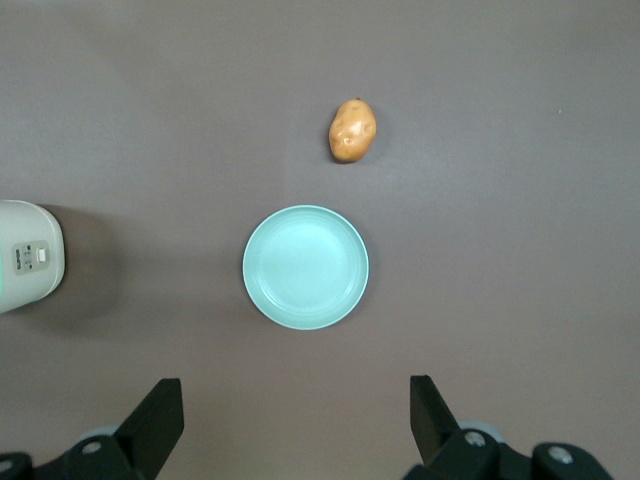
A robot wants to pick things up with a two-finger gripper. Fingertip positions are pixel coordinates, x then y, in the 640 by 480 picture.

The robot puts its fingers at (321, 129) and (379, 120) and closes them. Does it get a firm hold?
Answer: Yes

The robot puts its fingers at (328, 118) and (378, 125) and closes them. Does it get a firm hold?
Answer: Yes

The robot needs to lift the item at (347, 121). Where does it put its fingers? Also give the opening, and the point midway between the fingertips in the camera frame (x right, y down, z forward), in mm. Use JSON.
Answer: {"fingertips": [[322, 131], [379, 131]], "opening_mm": 87, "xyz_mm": [41, -167, 587]}

